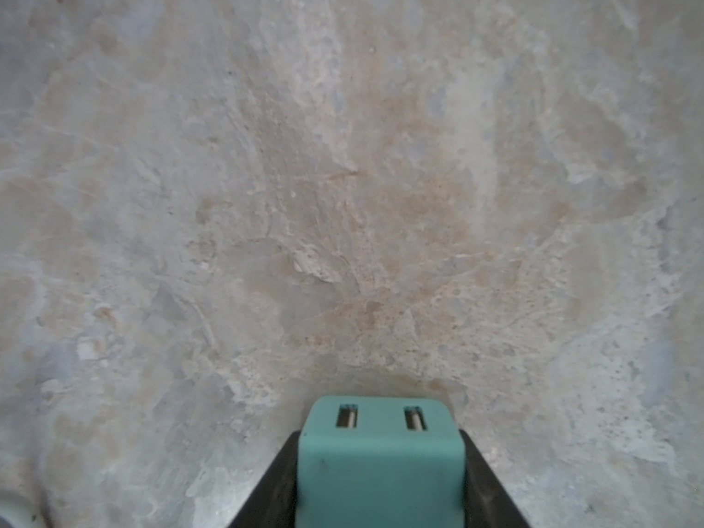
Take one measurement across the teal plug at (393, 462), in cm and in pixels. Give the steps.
True size ≈ 3.9 cm
Endpoints: (297, 462), (464, 462)
Apparent size = 464 − 297 = 167 px
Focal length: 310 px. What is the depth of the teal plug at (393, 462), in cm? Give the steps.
Depth = focal length × true size / apparent size = 310 × 3.9 / 167 = 7.2 cm
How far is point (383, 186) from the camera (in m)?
0.092
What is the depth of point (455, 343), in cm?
9.6
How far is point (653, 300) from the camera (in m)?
0.095
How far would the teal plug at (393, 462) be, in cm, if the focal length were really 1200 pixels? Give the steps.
Depth = focal length × true size / apparent size = 1200 × 3.9 / 167 = 28.0 cm
